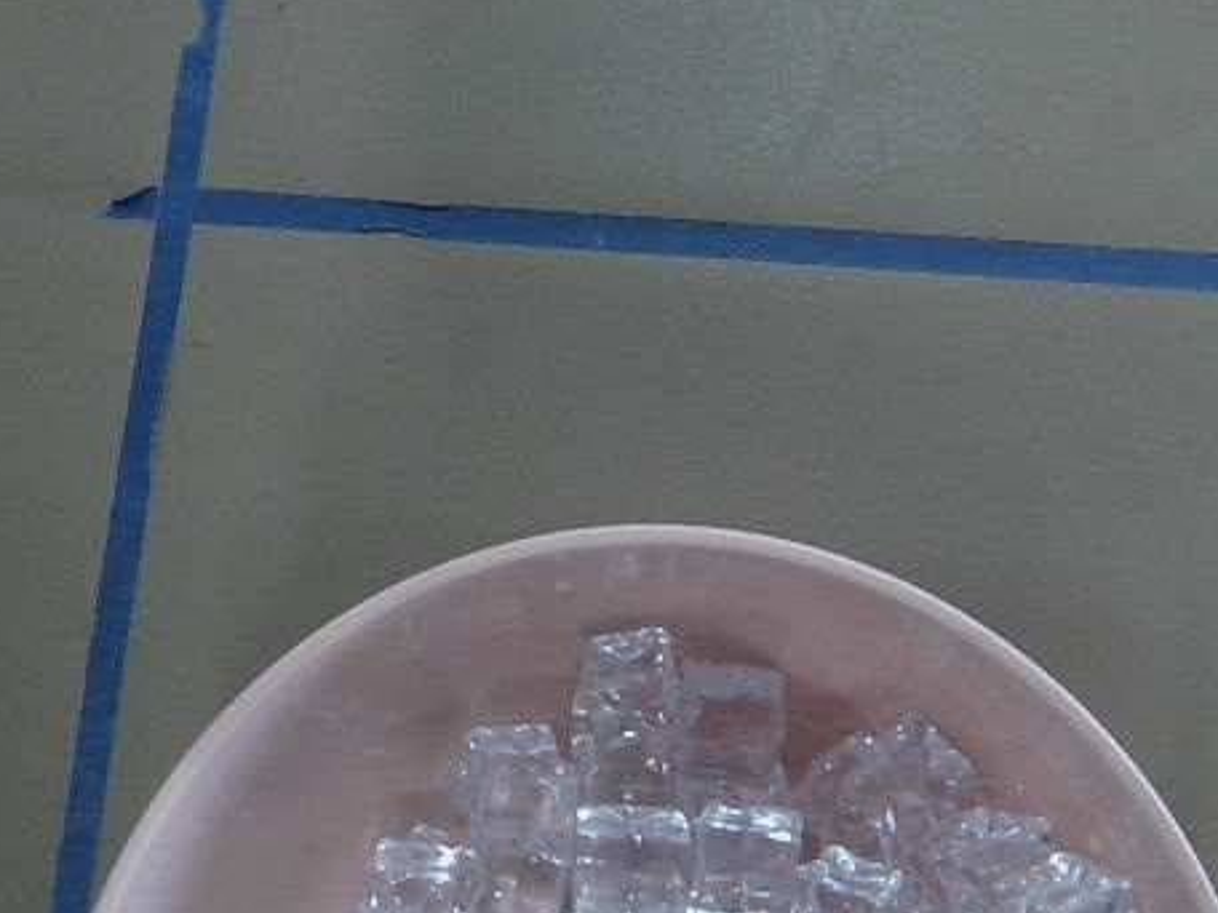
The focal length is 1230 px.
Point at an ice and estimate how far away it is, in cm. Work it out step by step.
Location: (743, 844)
Endpoints: (693, 869), (794, 876)
Span in the image = sqrt((794 - 693)^2 + (876 - 869)^2) = 101 px
Real span ≈ 2.1 cm
Depth = focal length * real span / span in the image = 1230 * 2.1 / 101 = 25.6 cm
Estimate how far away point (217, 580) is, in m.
0.319
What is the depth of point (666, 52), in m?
0.335
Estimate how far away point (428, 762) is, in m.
0.277
